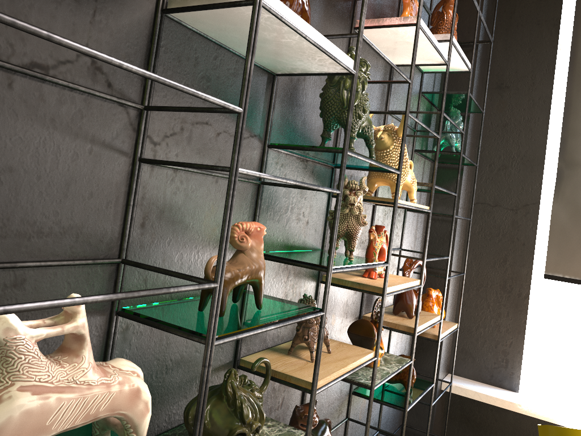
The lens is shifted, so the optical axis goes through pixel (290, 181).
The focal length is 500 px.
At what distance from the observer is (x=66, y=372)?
785 mm

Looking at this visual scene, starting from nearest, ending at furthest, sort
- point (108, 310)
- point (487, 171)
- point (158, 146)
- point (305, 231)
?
point (108, 310) → point (158, 146) → point (305, 231) → point (487, 171)

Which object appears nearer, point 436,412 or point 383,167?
point 383,167

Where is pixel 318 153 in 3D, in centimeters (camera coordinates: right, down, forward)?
(9, -9, 159)

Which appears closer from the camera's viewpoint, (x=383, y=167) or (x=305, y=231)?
(x=383, y=167)

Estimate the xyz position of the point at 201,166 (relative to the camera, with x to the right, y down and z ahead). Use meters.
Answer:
(-0.18, -0.03, 1.01)

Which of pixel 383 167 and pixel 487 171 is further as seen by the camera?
pixel 487 171

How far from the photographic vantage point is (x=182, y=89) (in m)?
0.82

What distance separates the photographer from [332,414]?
2193mm

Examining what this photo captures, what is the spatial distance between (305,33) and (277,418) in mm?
1328

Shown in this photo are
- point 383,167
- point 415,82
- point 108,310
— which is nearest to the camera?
point 108,310

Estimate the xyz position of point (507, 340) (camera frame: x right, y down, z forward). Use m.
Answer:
(1.40, 1.02, 3.24)

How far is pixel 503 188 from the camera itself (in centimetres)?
335

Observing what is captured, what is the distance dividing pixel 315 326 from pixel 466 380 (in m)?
2.18

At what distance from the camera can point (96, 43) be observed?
3.24 ft

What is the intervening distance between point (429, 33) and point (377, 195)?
0.78 m

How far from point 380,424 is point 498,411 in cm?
93

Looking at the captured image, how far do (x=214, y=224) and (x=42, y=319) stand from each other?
0.60 meters

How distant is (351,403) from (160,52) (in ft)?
6.24

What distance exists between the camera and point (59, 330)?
777 millimetres

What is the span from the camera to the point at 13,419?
2.26 ft

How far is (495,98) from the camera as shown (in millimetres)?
3433

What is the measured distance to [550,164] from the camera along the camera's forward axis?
347 cm
